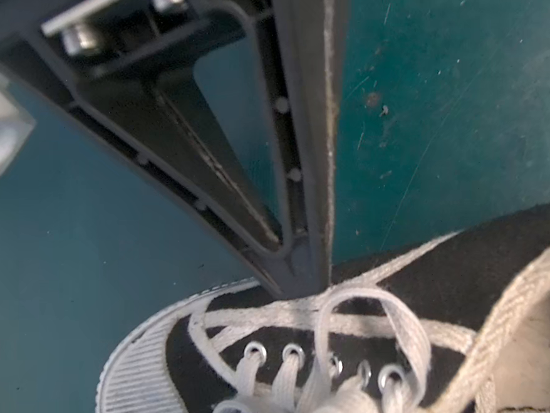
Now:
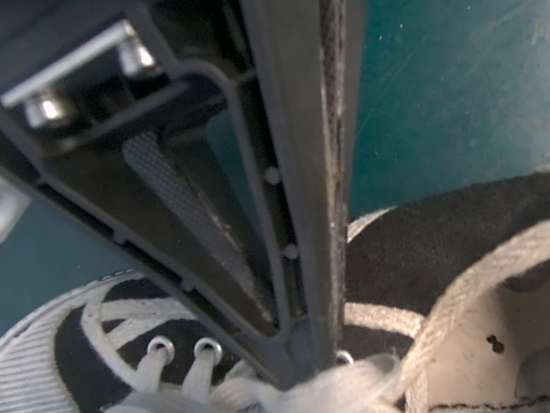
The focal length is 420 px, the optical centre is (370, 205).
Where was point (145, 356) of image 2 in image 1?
[242, 358]
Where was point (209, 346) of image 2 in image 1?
[294, 351]
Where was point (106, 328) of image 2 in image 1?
[209, 334]
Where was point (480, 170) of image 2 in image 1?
[538, 188]
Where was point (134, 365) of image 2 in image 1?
[233, 367]
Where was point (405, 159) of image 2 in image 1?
[466, 180]
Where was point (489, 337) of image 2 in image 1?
out of view
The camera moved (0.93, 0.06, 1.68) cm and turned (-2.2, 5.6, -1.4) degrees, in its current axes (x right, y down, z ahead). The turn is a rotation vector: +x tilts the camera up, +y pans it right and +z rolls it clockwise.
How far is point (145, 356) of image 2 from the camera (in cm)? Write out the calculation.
Match in image 1: (242, 358)
Lens distortion: small, but non-square pixels can throw off triangulation
Depth by eye ≈ 12.3 cm
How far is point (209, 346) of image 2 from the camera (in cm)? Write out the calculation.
Match in image 1: (294, 351)
Lens distortion: small, but non-square pixels can throw off triangulation
Depth by eye ≈ 12.1 cm
